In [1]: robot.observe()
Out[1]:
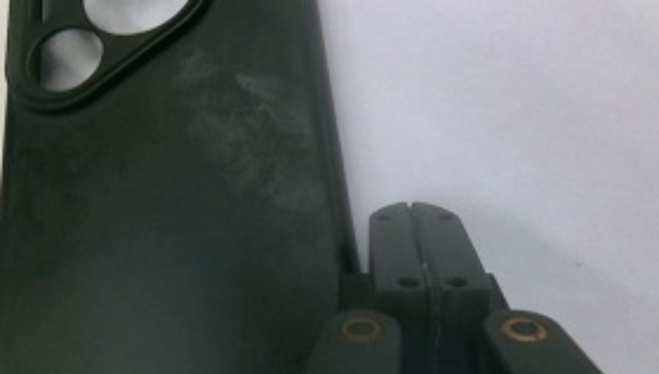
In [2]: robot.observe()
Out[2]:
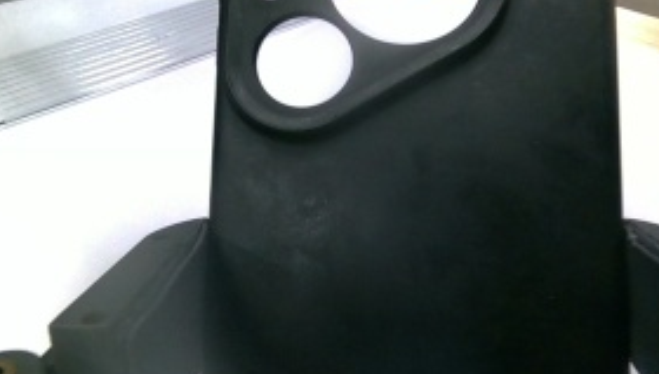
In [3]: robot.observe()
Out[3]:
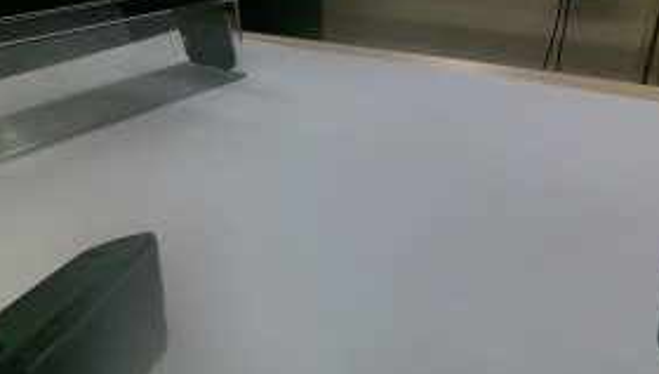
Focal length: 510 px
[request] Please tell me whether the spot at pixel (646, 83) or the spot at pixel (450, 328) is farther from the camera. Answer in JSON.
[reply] {"result": "spot at pixel (646, 83)"}
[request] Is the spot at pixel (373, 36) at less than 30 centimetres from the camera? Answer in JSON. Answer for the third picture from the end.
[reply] {"result": true}
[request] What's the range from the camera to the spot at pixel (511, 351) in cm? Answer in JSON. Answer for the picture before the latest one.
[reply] {"result_cm": 7.6}
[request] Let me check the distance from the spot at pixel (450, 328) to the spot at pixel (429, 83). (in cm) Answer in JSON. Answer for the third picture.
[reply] {"result_cm": 29.6}
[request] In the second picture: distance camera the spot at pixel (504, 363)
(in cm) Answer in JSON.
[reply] {"result_cm": 7.6}
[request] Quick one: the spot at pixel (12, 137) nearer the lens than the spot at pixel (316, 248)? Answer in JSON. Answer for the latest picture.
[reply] {"result": false}
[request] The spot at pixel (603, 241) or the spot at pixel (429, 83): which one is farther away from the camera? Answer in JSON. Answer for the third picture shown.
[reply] {"result": "spot at pixel (429, 83)"}
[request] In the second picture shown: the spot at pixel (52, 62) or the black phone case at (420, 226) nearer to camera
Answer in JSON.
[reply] {"result": "black phone case at (420, 226)"}
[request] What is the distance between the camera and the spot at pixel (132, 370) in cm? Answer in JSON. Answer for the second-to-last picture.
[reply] {"result_cm": 6.2}
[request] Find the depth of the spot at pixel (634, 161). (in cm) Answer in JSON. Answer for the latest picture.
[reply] {"result_cm": 30.0}
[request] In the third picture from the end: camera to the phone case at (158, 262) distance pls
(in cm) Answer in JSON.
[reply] {"result_cm": 9.3}
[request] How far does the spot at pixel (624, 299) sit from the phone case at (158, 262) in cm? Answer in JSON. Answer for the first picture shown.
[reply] {"result_cm": 9.5}
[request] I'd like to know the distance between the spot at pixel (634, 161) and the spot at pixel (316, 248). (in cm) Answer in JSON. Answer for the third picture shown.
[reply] {"result_cm": 20.3}
